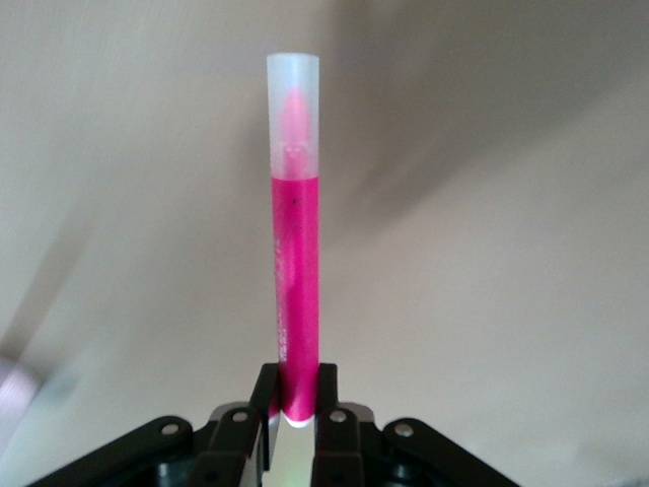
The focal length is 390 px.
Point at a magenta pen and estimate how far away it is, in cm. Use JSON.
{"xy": [291, 71], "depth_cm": 11.8}
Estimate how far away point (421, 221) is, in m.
0.229
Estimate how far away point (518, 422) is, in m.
0.412
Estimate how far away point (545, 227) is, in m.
0.236
